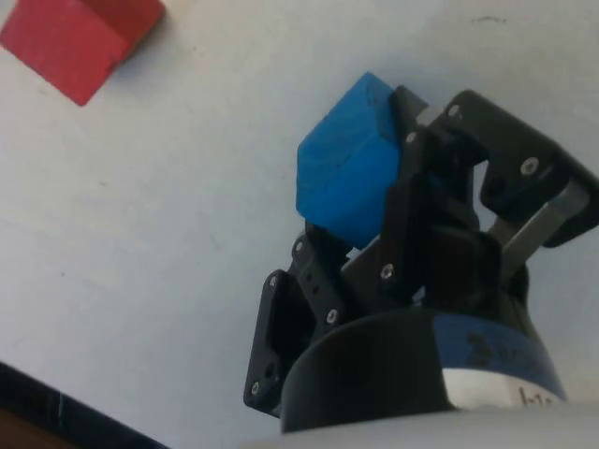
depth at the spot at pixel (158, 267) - 43.7 centimetres
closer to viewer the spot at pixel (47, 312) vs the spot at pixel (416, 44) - The spot at pixel (416, 44)
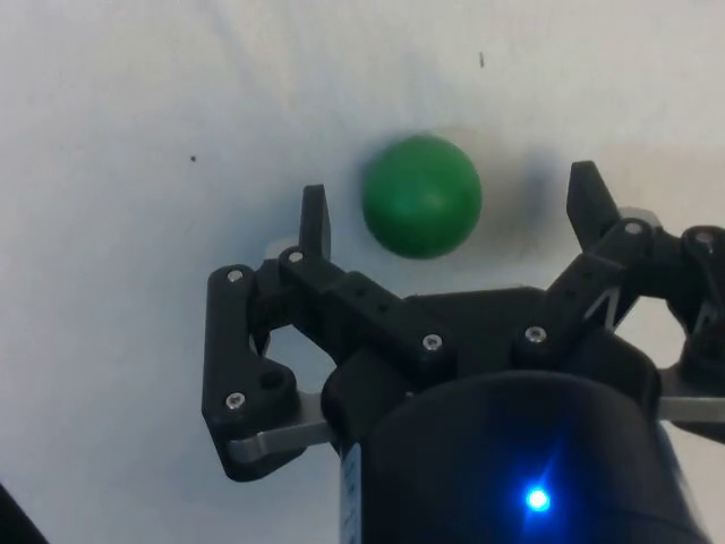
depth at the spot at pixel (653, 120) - 25.2 centimetres
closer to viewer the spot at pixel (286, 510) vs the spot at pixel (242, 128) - The spot at pixel (242, 128)
